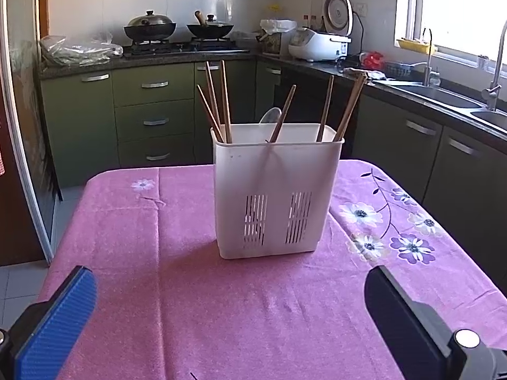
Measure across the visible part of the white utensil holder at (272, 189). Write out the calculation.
Real size ≈ 13.7 cm
Edge pixels: (214, 191), (332, 190)
Size in the image = √((332 − 214)² + (191 − 190)²) = 118 px
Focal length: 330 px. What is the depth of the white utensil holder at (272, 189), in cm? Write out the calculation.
Distance = focal length × real size / size in the image = 330 × 13.7 / 118 = 38.3 cm
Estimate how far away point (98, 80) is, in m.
1.608
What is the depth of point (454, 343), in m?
0.063
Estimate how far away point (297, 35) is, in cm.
163.4
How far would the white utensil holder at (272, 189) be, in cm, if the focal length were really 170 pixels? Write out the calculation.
Distance = focal length × real size / size in the image = 170 × 13.7 / 118 = 19.7 cm
